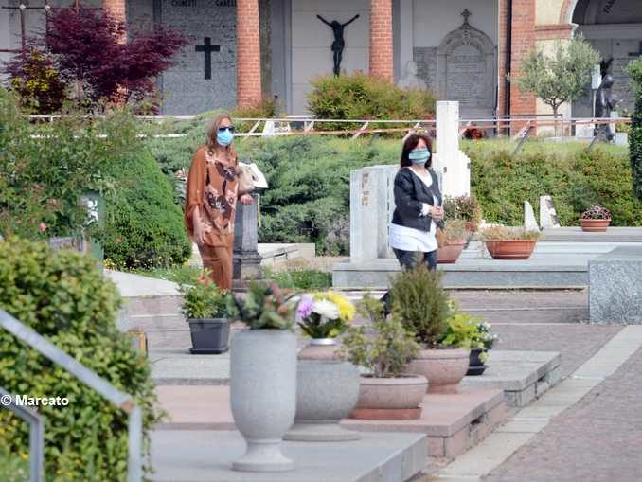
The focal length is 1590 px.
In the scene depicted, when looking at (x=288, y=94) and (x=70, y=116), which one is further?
(x=288, y=94)

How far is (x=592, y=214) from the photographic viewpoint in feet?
91.0

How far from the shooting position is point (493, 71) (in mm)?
51719

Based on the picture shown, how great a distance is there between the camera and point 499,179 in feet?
105

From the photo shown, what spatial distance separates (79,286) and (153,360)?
543cm

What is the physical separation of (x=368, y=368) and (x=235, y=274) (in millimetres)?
10437

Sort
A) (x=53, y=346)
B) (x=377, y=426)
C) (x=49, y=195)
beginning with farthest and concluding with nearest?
(x=49, y=195) → (x=377, y=426) → (x=53, y=346)

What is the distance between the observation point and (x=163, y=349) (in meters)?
12.5

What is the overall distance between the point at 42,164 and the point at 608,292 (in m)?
5.85

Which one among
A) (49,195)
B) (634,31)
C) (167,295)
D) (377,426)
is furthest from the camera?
(634,31)

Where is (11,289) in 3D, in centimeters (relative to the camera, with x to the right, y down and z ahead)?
(-119, 19, 613)

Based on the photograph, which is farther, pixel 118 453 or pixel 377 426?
pixel 377 426

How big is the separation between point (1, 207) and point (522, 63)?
33.3m

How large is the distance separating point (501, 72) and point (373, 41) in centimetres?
409

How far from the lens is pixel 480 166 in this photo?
31812 mm

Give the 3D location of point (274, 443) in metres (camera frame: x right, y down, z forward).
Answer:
(-0.21, 0.89, 6.97)

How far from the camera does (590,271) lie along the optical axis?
1548cm

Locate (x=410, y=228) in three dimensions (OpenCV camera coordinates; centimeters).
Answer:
(72, -10, 1287)

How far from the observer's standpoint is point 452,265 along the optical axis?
64.8 feet

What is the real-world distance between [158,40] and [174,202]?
469 inches

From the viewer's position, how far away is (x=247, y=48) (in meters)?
46.1

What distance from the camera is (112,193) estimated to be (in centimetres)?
1336

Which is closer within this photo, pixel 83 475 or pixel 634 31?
pixel 83 475
